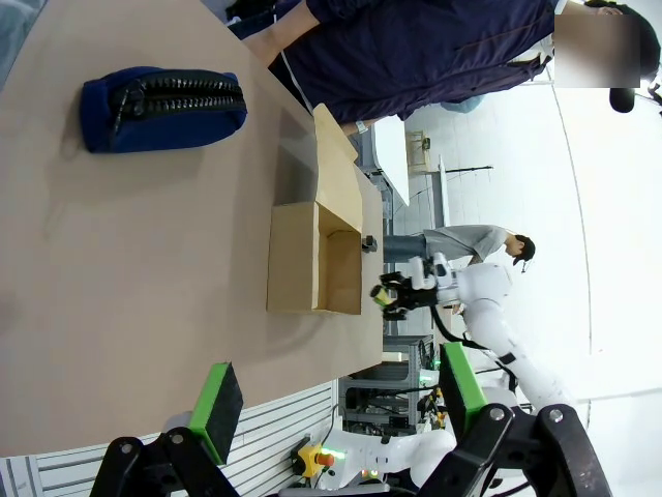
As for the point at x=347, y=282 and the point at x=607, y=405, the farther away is the point at x=607, y=405.
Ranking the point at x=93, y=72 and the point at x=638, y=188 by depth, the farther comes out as the point at x=638, y=188.
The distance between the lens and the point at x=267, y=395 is 596 millimetres.
